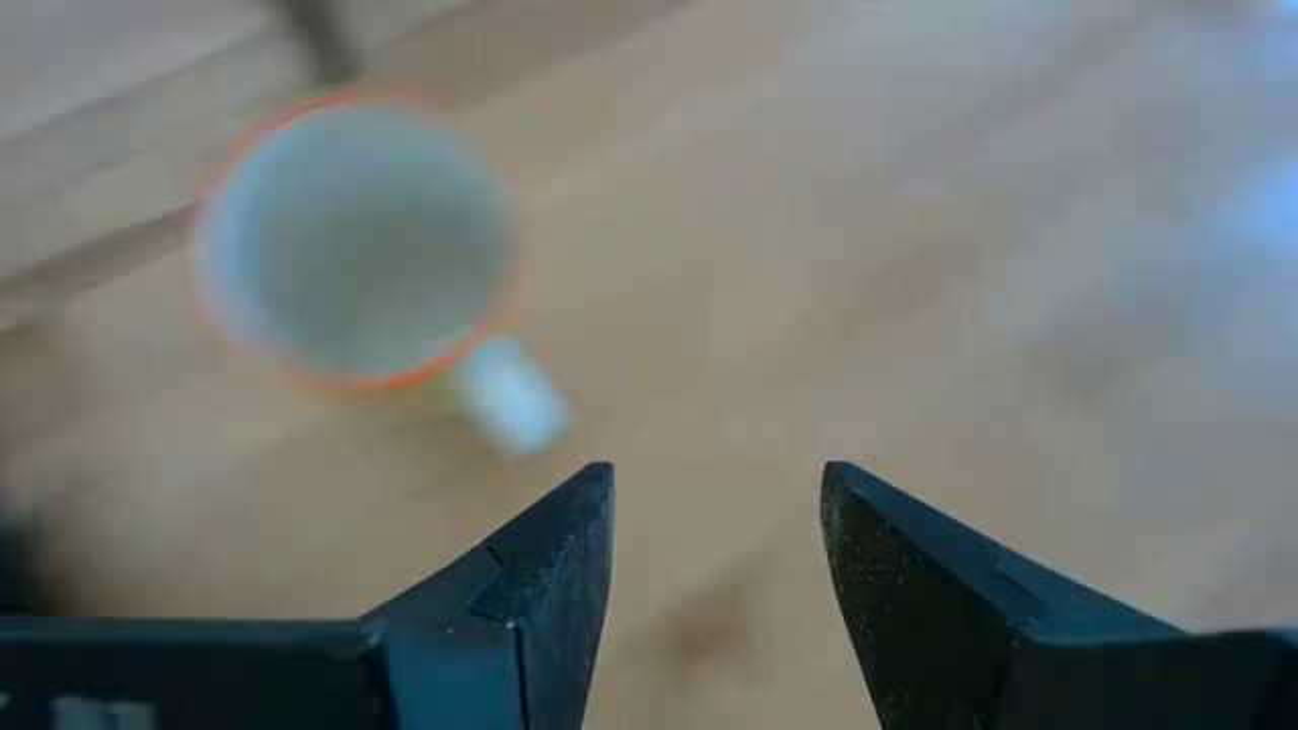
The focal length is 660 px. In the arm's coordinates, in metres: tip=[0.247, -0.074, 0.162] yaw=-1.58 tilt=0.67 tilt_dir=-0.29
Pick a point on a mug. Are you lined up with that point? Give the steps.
Mug: pixel (355, 244)
Going straight down, the gripper lands at: (590, 533)
Error right in the picture: about -0.084 m
Error up in the picture: about 0.080 m
Picture right, in the arm's axes = (cos(yaw), sin(yaw)) = (cos(-1.58), sin(-1.58)) = (-0.009, -1.000)
Picture up, in the arm's axes = (-sin(yaw), cos(yaw)) = (1.000, -0.009)
Move = error right * picture right + error up * picture up = -0.084 * (-0.009, -1.000) + 0.080 * (1.000, -0.009) = (0.081, 0.083) m
Target = tip + move = (0.247, -0.074) + (0.081, 0.083) = (0.328, 0.009) m
Length of the move = sqrt(0.081^2 + 0.083^2) = 0.116 m
Lined up (within 0.02 m)? 0.116 >= 0.02, so no
